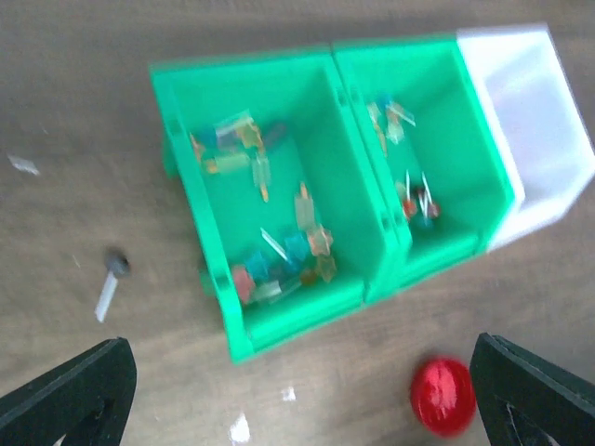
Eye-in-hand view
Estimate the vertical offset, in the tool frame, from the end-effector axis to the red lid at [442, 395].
down 20.5 cm
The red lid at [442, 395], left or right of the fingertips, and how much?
right 12.8 cm
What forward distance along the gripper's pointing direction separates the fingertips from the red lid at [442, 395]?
approx. 16.1 cm
